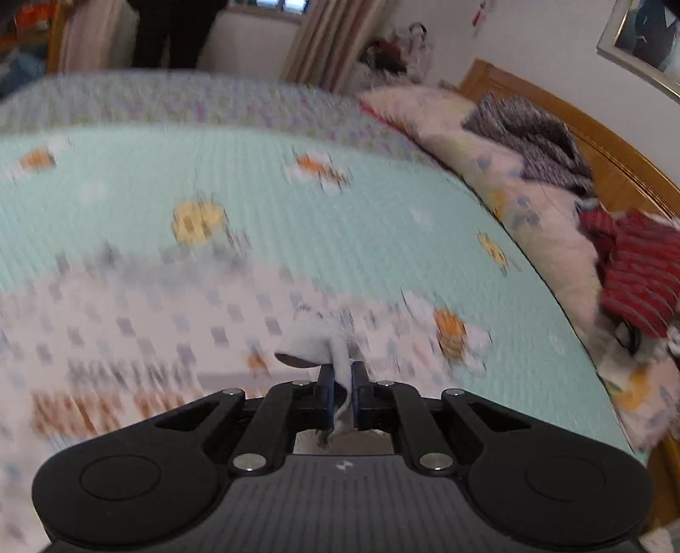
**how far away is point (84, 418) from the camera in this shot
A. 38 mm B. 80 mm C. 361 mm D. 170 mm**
D. 170 mm

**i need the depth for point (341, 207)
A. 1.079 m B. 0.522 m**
B. 0.522 m

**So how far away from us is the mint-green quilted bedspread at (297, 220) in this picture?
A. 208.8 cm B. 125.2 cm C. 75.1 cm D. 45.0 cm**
D. 45.0 cm

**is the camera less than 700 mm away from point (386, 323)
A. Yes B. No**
A. Yes

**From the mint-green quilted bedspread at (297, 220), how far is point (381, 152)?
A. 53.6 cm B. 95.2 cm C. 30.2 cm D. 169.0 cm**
A. 53.6 cm

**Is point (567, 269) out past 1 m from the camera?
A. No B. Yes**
A. No

